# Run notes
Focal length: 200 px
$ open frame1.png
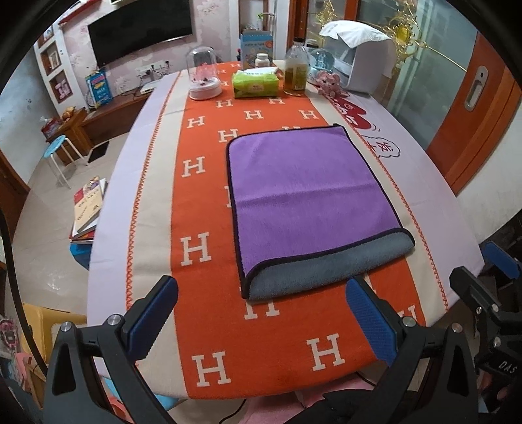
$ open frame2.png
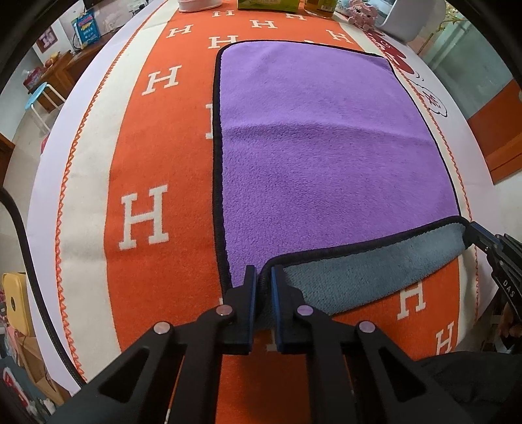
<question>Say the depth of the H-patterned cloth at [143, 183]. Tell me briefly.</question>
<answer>About 14.6 centimeters.</answer>
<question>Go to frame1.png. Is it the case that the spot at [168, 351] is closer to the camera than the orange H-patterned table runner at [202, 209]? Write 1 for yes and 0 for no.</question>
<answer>1</answer>
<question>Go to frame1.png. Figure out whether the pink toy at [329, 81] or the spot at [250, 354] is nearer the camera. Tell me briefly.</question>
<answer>The spot at [250, 354], I think.</answer>
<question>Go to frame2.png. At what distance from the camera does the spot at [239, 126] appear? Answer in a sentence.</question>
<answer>The depth is 15.9 centimeters.</answer>
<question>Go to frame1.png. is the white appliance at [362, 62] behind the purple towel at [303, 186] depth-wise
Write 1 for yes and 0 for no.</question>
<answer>1</answer>
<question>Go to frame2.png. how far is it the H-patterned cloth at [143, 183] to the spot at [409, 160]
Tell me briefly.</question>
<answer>Roughly 26.7 centimeters in a straight line.</answer>
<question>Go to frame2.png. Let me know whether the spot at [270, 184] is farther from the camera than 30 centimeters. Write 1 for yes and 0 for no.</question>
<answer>0</answer>
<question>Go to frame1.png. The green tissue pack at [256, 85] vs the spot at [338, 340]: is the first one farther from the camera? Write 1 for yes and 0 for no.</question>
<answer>1</answer>
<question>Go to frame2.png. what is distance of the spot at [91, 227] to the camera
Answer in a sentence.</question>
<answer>It's roughly 13.4 centimeters from the lens.</answer>
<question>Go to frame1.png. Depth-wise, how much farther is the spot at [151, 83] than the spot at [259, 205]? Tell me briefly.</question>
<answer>121.5 centimeters behind.</answer>
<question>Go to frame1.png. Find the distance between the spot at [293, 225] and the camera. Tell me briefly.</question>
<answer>30.3 centimeters from the camera.</answer>
